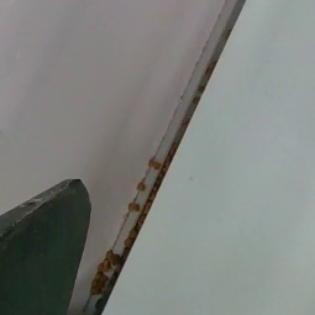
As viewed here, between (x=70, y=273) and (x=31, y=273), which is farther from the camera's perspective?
(x=70, y=273)

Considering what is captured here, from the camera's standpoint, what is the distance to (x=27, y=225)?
115mm

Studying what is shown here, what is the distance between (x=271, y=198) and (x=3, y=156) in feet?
0.569

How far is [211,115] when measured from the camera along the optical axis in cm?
38.4

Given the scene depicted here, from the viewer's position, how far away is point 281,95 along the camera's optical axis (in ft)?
1.169

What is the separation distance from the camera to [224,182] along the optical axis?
1.205 feet

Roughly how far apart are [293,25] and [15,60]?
7.29 inches

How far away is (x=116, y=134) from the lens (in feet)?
1.369

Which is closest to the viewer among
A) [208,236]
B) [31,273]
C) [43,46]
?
[31,273]

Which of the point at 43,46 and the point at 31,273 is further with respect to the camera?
the point at 43,46

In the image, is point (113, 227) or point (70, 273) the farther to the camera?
point (113, 227)

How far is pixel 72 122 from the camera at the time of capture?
15.11 inches

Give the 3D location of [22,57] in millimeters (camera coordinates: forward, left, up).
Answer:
(336, 80, 61)

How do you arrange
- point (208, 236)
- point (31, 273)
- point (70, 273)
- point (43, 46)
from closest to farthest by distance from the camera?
point (31, 273) → point (70, 273) → point (43, 46) → point (208, 236)

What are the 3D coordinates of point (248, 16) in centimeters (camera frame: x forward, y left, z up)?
(38.3, -6.8, 10.4)

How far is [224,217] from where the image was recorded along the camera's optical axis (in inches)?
14.24

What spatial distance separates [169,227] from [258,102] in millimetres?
109

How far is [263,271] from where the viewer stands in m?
0.338

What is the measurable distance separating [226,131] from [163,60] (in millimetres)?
85

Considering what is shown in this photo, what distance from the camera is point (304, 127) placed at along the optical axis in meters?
0.342

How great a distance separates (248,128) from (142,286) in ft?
0.438

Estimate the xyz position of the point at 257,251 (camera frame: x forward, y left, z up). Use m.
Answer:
(0.343, -0.066, -0.061)

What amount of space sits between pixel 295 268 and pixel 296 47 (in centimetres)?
14.9
